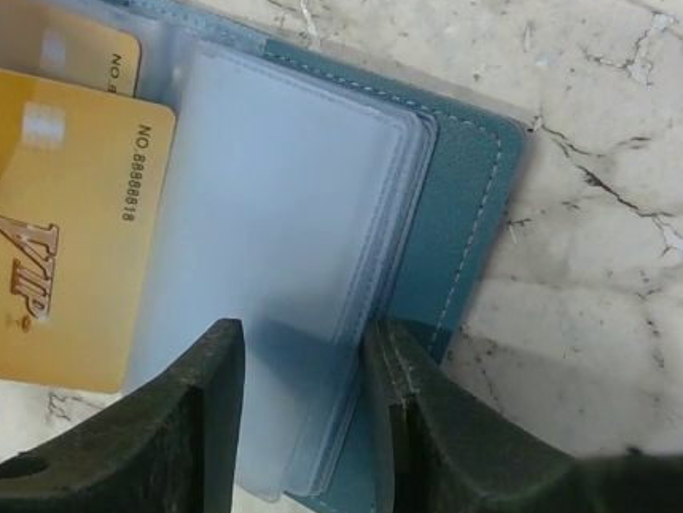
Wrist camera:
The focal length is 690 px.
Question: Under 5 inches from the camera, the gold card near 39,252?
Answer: No.

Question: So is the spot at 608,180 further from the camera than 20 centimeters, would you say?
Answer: No.

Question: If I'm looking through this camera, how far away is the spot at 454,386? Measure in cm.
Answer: 10 centimeters.

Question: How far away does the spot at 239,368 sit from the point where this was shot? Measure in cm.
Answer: 14 centimeters.

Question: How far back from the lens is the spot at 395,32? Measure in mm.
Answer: 139 millimeters.

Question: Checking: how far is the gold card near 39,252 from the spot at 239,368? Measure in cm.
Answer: 6 centimeters.

